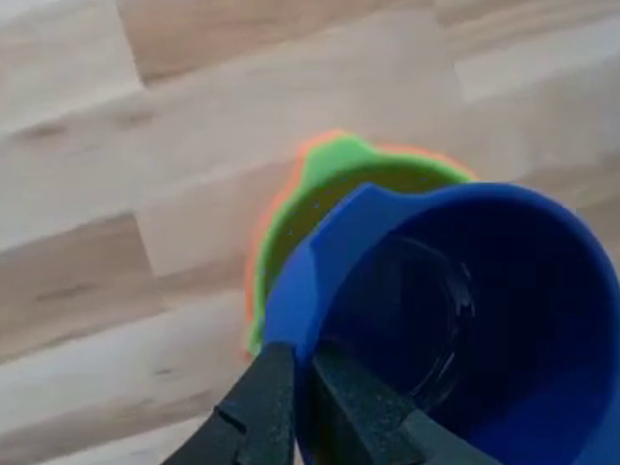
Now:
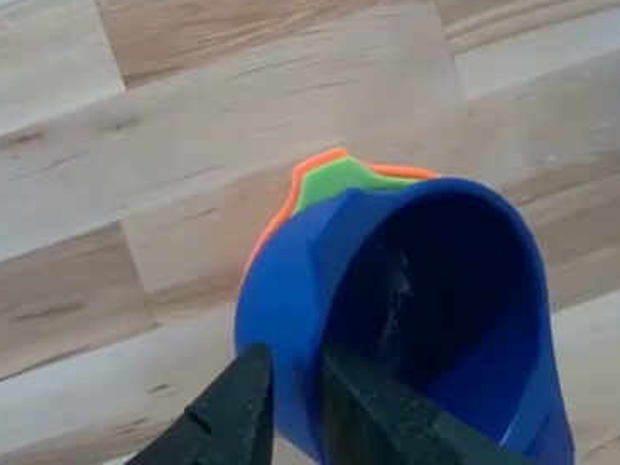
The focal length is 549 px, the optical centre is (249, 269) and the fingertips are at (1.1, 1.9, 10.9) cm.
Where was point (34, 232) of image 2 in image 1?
[52, 218]
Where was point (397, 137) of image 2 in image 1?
[400, 136]
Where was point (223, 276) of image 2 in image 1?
[229, 261]
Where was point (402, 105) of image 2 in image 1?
[404, 103]
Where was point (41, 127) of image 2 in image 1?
[65, 120]
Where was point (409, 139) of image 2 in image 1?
[412, 137]
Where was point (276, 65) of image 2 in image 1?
[284, 66]
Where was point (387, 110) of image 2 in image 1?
[389, 108]
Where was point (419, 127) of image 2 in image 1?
[422, 127]
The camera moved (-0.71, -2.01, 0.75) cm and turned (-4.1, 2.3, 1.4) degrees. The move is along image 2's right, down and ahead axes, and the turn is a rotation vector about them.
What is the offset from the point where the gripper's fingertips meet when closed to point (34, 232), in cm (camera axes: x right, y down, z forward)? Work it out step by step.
Match in image 1: (52, 218)
Lens distortion: small
Without the rotation = (52, 218) rotated by (4.1, -2.3, -1.4) degrees = (23, 182)
Shift in y = 182 - 232 = -50 px
Pixels from centre = 182 - 269 = -87 px
Depth = (focal length · move down - pixels from centre · move ahead) / shift = (549 · (-2.01) - (-87) · 0.75) / (-50) = (-1103.49 - (-65.25)) / (-50) = -1038.24 / (-50) = 20.8 cm
Right of the camera = (x - centre x) · depth / focal length = (34 - 249) · 20.8 / 549 = -8.1 cm
Down from the camera = (y - centre y) · depth / focal length = (232 - 269) · 20.8 / 549 = -1.4 cm
From the fingertips = (right, down, depth) - fingertips = (-8.1, -1.4, 20.8) - (1.1, 1.9, 10.9) = (-9.2, -3.3, 9.9) cm
Between the fingers? no
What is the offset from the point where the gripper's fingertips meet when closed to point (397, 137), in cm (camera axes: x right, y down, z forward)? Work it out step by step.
Match in image 1: (400, 136)
Lens distortion: small
Without the rotation = (400, 136) rotated by (4.1, -2.3, -1.4) degrees = (376, 92)
Shift in y = 92 - 137 = -45 px
Pixels from centre = 92 - 269 = -177 px
Depth = (focal length · move down - pixels from centre · move ahead) / shift = (549 · (-2.01) - (-177) · 0.75) / (-45) = (-1103.49 - (-132.75)) / (-45) = -970.74 / (-45) = 21.6 cm
Right of the camera = (x - centre x) · depth / focal length = (397 - 249) · 21.6 / 549 = 5.8 cm
Down from the camera = (y - centre y) · depth / focal length = (137 - 269) · 21.6 / 549 = -5.2 cm
From the fingertips = (right, down, depth) - fingertips = (5.8, -5.2, 21.6) - (1.1, 1.9, 10.9) = (4.7, -7.1, 10.7) cm
Between the fingers? no
